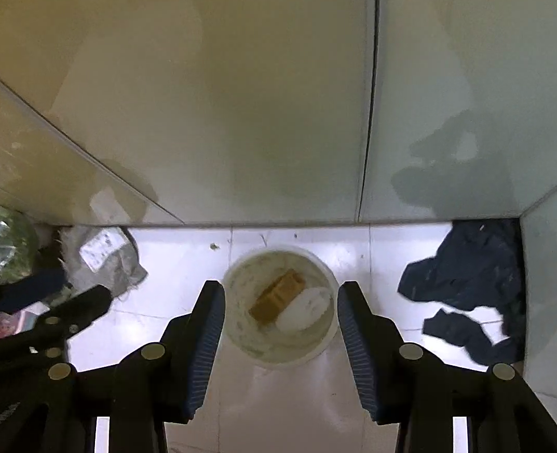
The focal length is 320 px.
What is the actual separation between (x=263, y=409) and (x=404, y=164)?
507 mm

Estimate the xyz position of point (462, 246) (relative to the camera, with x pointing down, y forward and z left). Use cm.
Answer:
(4.3, 55.2, -36.1)

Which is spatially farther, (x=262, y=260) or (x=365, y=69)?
(x=262, y=260)

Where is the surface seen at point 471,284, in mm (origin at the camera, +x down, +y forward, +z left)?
(117, 532, -375)

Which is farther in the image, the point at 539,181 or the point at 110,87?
the point at 539,181

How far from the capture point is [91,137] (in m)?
0.309

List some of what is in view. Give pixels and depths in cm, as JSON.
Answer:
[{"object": "white crumpled paper", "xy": [305, 310], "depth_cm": 54.8}, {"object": "round white bucket", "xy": [235, 315], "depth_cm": 51.6}, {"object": "dark cloth", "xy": [469, 284], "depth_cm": 53.4}, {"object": "label", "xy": [101, 250], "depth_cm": 66.5}]

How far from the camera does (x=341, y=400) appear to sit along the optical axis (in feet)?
1.744

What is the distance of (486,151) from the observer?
0.302 meters

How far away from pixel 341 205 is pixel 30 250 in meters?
0.692

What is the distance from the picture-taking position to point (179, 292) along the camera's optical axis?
0.660 meters

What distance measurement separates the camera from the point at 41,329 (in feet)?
0.356

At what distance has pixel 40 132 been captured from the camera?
0.945 feet

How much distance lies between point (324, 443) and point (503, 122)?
60.0cm

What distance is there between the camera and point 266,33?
182mm

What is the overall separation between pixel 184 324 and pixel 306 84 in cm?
20.5

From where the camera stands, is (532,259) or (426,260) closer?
(532,259)

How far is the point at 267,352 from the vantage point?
478 millimetres
